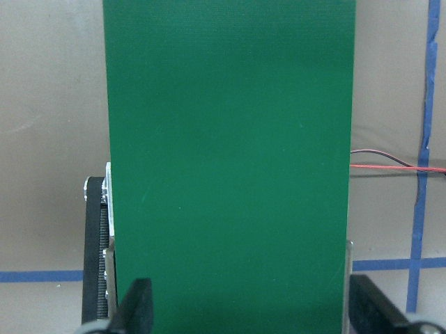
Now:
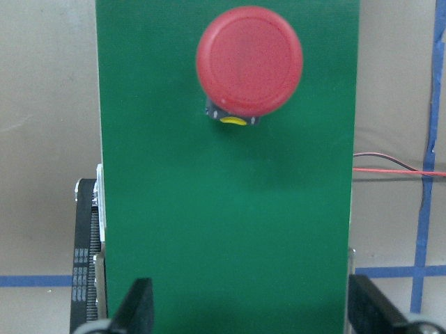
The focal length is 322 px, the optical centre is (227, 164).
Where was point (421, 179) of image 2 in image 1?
[416, 174]
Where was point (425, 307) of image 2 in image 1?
[421, 300]
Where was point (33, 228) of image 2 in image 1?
[43, 225]
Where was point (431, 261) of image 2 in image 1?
[426, 254]
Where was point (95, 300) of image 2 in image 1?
[105, 292]
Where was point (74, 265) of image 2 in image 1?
[85, 260]
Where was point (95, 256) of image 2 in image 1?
[104, 250]
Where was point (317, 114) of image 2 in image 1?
[315, 113]
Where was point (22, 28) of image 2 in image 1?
[30, 33]
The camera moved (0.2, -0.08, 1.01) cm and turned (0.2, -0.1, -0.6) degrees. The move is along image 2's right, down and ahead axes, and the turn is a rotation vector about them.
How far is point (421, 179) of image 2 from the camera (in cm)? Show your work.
Match in image 1: (416, 174)
Lens distortion: small
Corrected for the turn = (416, 174) rotated by (-0.2, 0.1, 0.6) degrees = (417, 177)
Shift in x = 417 - 421 = -4 px, too small to triangulate
Depth: about 27.3 cm
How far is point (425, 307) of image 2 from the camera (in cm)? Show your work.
Match in image 1: (421, 300)
Lens distortion: small
Corrected for the turn = (421, 300) rotated by (-0.2, 0.1, 0.6) degrees = (421, 304)
Shift in x = 421 - 425 = -4 px, too small to triangulate
Depth: about 28.8 cm
